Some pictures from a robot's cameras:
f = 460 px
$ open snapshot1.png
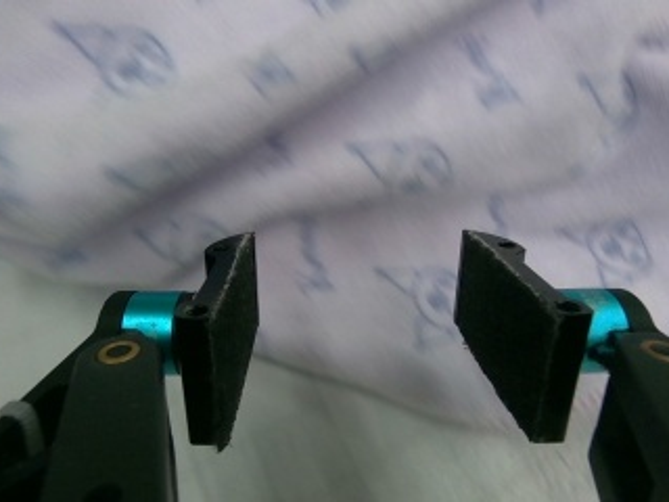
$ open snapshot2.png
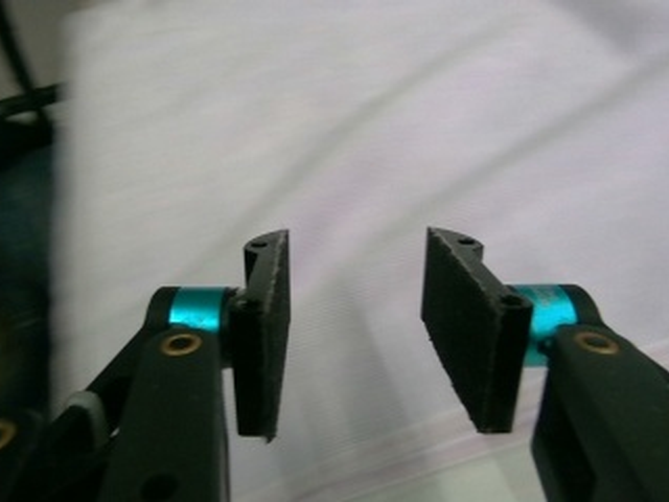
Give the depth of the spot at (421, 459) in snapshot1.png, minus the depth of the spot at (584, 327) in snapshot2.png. 4.1 cm
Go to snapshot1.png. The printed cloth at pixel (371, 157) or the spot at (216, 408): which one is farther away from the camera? the printed cloth at pixel (371, 157)
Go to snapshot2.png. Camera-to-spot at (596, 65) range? about 22.7 cm
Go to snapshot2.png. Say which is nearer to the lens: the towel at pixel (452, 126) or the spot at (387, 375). the spot at (387, 375)
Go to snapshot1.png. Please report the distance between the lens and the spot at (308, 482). about 11.2 cm
